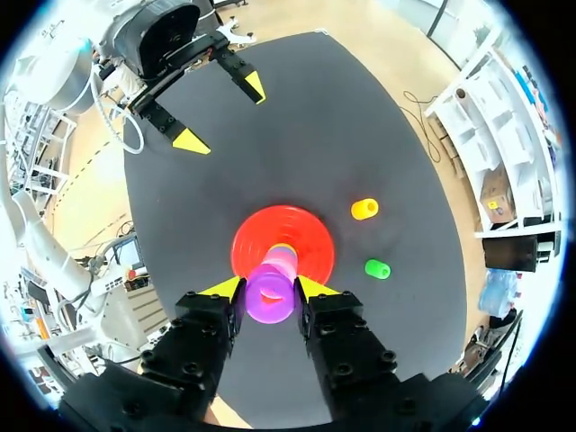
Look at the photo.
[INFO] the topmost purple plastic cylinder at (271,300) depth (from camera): 9.3 cm.
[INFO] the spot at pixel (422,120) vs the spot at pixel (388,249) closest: The spot at pixel (388,249).
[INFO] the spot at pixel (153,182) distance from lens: 35.0 cm.
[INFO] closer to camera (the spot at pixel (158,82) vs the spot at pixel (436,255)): The spot at pixel (158,82).
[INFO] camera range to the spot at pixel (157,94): 14.1 cm.
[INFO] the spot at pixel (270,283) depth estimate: 9.5 cm.
